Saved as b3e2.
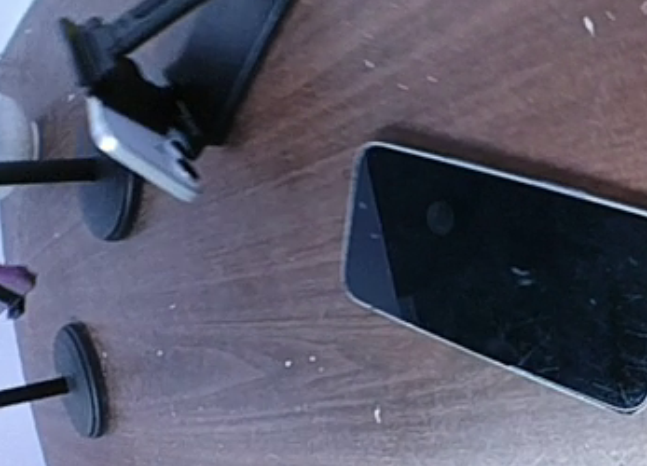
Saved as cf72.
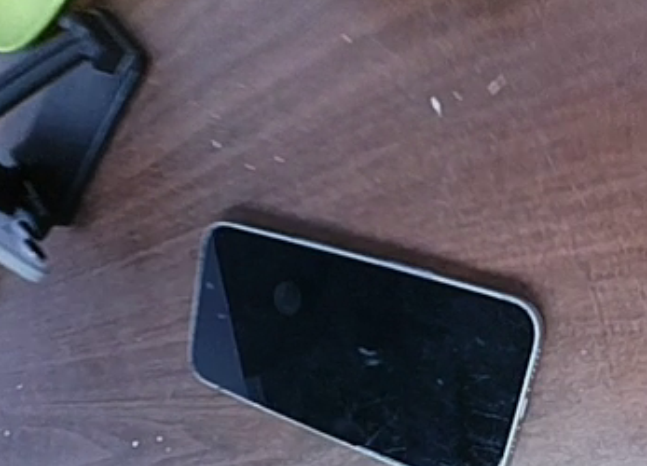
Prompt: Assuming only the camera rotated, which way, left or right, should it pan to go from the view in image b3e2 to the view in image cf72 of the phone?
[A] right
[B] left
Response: [A] right

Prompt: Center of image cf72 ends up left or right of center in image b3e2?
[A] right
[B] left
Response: [A] right

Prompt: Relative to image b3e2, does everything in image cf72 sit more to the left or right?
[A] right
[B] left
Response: [B] left

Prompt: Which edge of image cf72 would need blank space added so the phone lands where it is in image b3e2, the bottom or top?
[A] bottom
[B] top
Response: [A] bottom

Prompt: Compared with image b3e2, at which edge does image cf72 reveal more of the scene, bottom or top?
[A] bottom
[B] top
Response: [B] top

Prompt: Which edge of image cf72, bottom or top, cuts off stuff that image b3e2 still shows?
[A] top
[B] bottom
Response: [B] bottom

